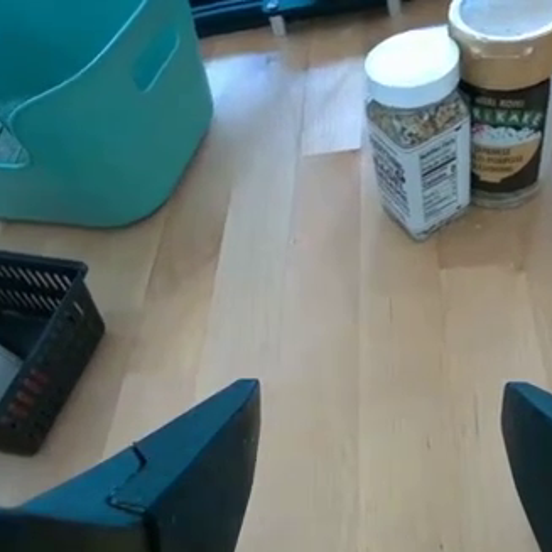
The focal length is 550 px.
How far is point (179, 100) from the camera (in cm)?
38.2
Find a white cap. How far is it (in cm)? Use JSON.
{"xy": [412, 64], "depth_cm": 25.8}
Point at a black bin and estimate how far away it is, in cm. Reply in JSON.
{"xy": [22, 294], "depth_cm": 34.5}
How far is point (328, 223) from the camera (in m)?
0.358
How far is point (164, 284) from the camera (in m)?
0.357
